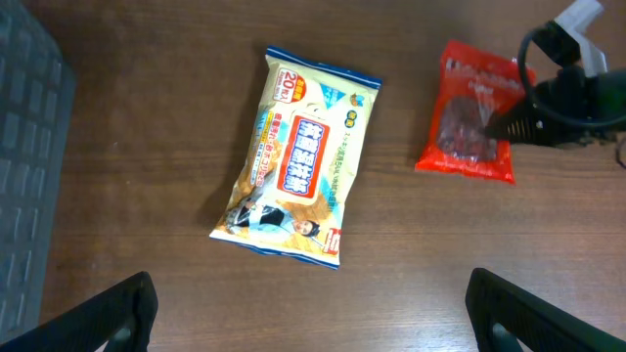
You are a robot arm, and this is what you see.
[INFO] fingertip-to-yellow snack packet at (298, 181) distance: 0.240 m
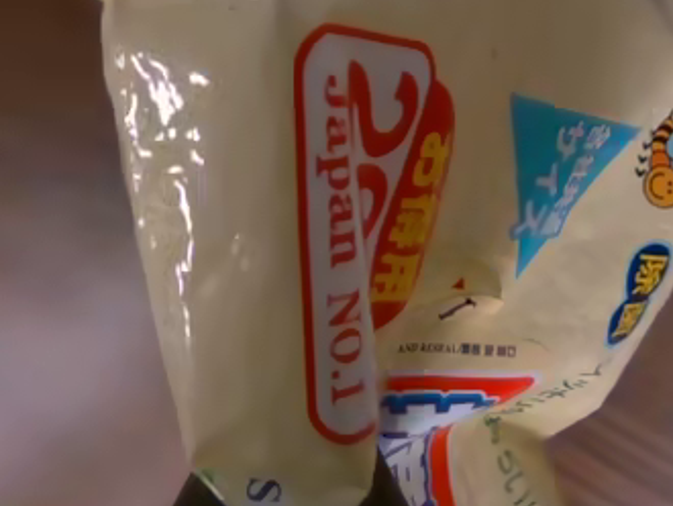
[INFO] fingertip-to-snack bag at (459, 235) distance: 0.051 m
